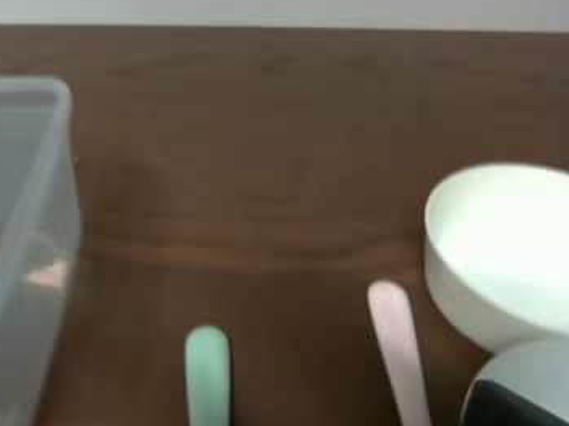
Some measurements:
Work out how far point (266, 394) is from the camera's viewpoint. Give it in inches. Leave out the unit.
10.1
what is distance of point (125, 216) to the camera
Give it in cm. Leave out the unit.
33.9
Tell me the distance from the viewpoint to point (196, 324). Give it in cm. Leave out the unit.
28.2
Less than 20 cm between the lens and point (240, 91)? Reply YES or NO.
NO
